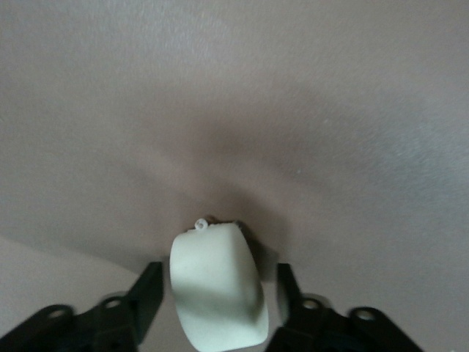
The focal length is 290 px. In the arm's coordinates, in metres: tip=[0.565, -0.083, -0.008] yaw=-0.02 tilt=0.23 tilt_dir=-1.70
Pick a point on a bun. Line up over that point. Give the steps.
Bun: pixel (216, 294)
Going straight down, the gripper lands at: (219, 285)
Offset right in the image ~ 0.003 m
Offset up in the image ~ 0.028 m (measured parallel to the ground, though from here the point appears below the landing spot)
Image right, in the arm's axes = (cos(yaw), sin(yaw)) = (cos(-0.02), sin(-0.02)) = (1.000, -0.020)
Image up, in the arm's axes = (-sin(yaw), cos(yaw)) = (0.020, 1.000)
Move = offset right * image right + offset up * image up = 0.003 * (1.000, -0.020) + 0.028 * (0.020, 1.000) = (0.004, 0.028) m
New position = tip + move = (0.565, -0.083) + (0.004, 0.028) = (0.569, -0.055) m
Length of the move = sqrt(0.004**2 + 0.028**2) = 0.028 m
Lined up before moving (within 0.02 m)? 0.028 >= 0.02, so no
